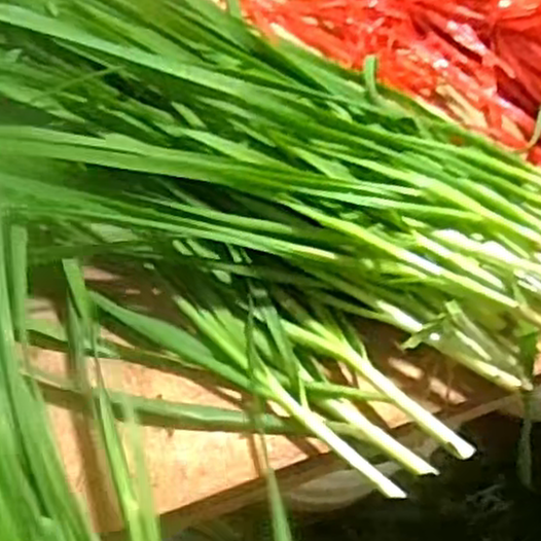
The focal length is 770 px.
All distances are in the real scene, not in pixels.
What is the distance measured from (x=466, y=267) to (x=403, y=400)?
6.9 cm

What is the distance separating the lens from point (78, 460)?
0.355 metres

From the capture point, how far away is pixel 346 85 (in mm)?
461

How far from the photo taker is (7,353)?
1.068ft

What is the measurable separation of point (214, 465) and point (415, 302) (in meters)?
0.128

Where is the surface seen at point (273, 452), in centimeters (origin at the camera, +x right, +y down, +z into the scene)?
(0.1, 8.8, 36.3)

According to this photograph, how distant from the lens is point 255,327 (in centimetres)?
38.9

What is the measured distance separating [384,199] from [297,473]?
0.139 meters

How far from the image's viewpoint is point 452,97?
1.717ft

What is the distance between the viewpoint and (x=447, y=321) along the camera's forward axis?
1.221 ft

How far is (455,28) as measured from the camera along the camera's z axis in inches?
21.37

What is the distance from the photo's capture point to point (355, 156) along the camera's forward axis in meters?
0.403

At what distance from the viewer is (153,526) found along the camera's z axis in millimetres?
298

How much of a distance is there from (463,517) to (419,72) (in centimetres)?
62.0

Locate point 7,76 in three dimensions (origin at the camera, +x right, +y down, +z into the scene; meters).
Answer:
(-0.154, -0.111, 0.461)

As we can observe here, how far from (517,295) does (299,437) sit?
119 mm

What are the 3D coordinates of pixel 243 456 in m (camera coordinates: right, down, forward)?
(-0.013, 0.089, 0.359)
